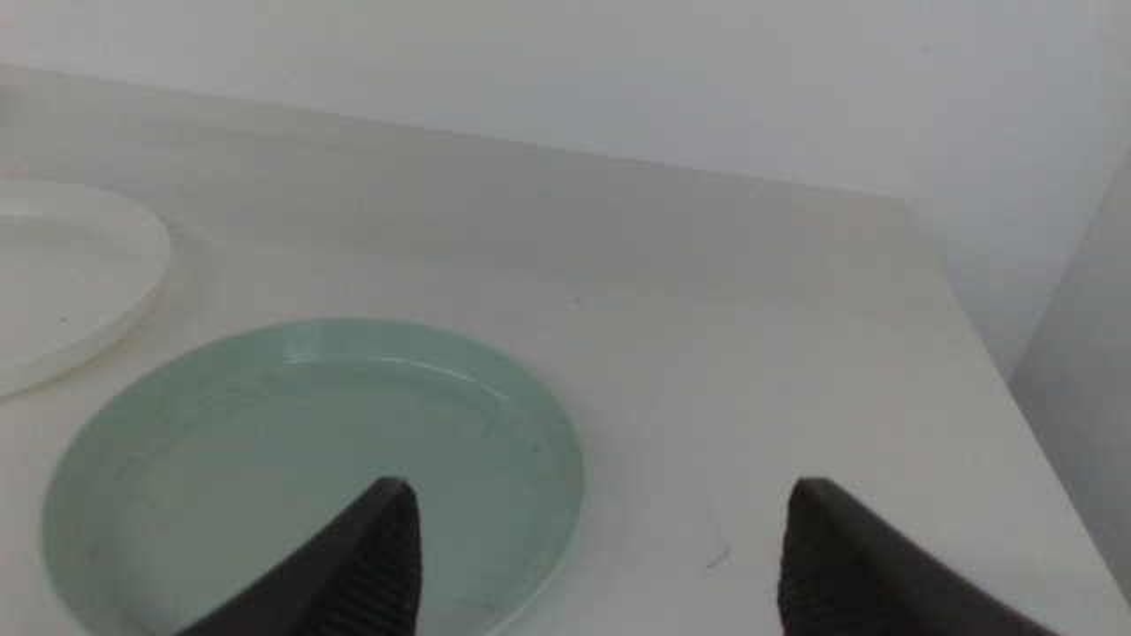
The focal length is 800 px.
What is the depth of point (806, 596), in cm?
10.7
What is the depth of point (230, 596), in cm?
26.8
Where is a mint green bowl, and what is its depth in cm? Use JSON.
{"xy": [234, 449], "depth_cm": 32.2}
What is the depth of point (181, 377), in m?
0.337
